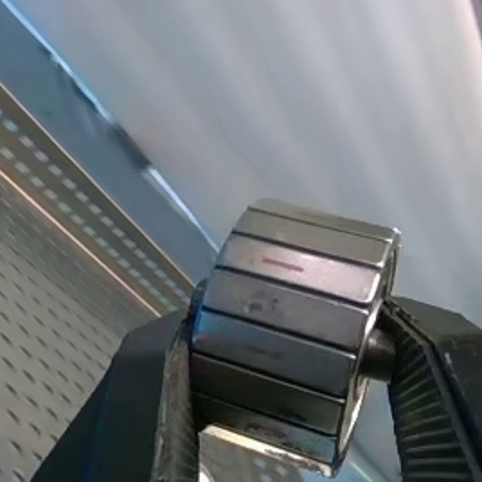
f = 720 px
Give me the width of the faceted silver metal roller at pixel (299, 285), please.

0.023 metres

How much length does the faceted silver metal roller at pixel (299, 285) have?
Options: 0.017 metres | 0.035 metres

0.035 metres

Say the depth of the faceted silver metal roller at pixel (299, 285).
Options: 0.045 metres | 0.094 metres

0.094 metres

